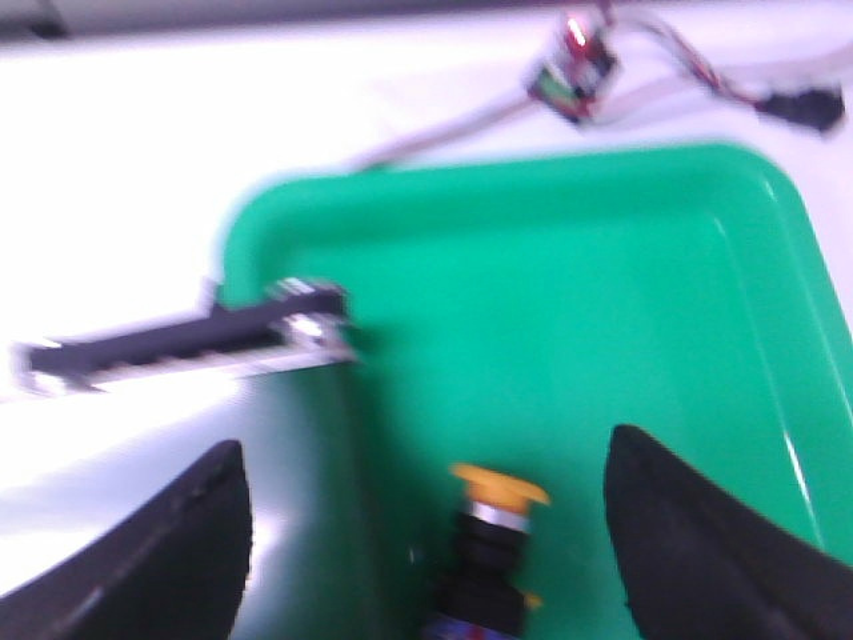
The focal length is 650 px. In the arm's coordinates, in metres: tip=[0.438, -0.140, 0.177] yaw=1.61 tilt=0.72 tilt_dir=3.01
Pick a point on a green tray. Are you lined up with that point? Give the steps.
Green tray: at (543, 303)
Going straight down, the gripper lands at: (380, 520)
Error right in the picture: about 0.073 m
Error up in the picture: about 0.092 m
Picture right, in the arm's axes = (cos(yaw), sin(yaw)) = (cos(1.61), sin(1.61)) = (-0.039, 0.999)
Picture up, in the arm's axes = (-sin(yaw), cos(yaw)) = (-0.999, -0.039)
Move = error right * picture right + error up * picture up = 0.073 * (-0.039, 0.999) + 0.092 * (-0.999, -0.039) = (-0.095, 0.069) m
Target = tip + move = (0.438, -0.140) + (-0.095, 0.069) = (0.343, -0.071) m
Length of the move = sqrt((-0.095)^2 + 0.069^2) = 0.117 m
Lined up (within 0.02 m)? 0.117 >= 0.02, so no
